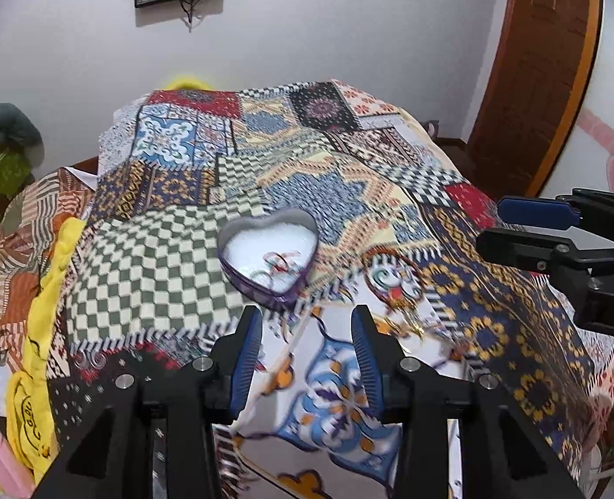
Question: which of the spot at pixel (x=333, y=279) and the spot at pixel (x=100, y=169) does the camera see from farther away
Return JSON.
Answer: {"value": "spot at pixel (x=100, y=169)"}

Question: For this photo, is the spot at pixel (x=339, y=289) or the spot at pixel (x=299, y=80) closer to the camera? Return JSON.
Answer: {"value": "spot at pixel (x=339, y=289)"}

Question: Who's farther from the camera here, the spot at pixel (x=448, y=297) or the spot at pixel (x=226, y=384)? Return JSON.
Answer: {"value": "spot at pixel (x=448, y=297)"}

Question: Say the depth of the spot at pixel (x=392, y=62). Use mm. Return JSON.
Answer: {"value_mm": 1269}

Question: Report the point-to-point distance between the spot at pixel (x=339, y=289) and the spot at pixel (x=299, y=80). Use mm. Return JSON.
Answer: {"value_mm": 1364}

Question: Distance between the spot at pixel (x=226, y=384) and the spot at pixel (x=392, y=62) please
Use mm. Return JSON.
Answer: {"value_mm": 1744}

